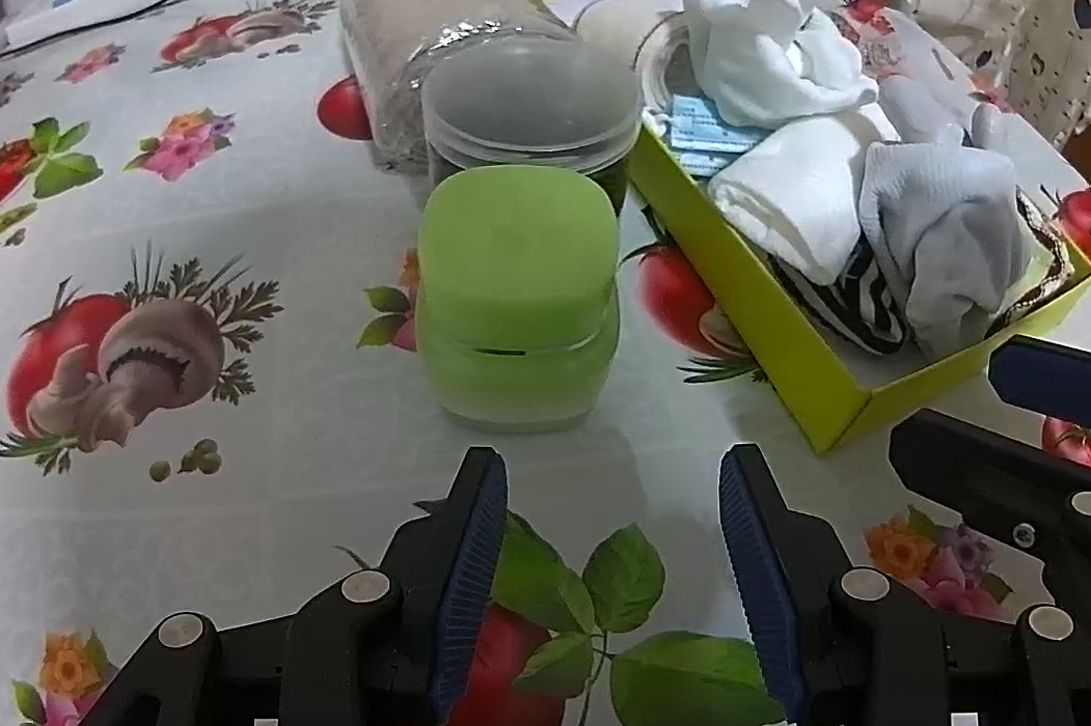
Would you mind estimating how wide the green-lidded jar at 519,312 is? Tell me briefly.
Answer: Probably around 46 millimetres.
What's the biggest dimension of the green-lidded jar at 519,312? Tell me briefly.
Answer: Looks like 70 millimetres.
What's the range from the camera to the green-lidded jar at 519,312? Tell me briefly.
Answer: Approximately 138 millimetres.
